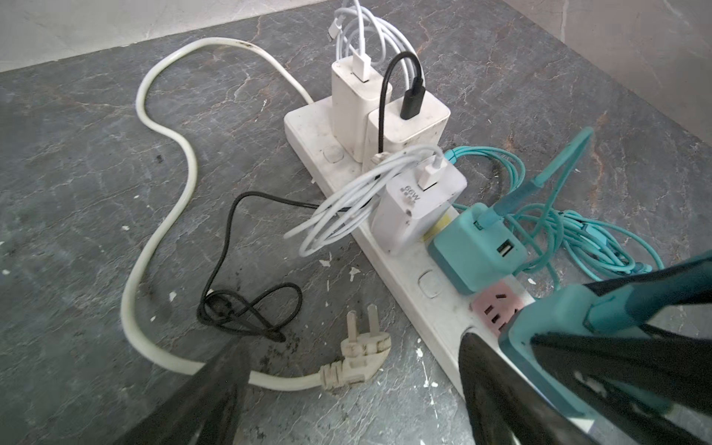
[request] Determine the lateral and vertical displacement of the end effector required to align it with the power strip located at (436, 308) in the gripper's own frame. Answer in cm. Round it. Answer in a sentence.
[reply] To line the gripper up with the power strip located at (436, 308) in its own frame, it should move 5cm right and 4cm down.
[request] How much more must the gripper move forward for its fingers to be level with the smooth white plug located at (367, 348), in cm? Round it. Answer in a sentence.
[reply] The forward distance from the fingertips along the gripper's axis to the smooth white plug located at (367, 348) is 5cm.
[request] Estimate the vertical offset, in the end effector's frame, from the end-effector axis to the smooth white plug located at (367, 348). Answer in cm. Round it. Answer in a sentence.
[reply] The TCP, moving up or down in the end effector's frame to center on the smooth white plug located at (367, 348), needs to go 6cm down.
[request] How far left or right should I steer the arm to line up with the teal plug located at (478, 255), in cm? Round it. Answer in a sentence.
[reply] Taken left-right from the claw, the teal plug located at (478, 255) is located 7cm right.
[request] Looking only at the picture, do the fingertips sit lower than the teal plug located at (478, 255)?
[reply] Yes.
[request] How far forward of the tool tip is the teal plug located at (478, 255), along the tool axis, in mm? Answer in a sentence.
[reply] The approach-axis offset between the TCP and the teal plug located at (478, 255) is 56mm.
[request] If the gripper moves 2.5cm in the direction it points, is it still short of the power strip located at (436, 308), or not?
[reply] Yes.
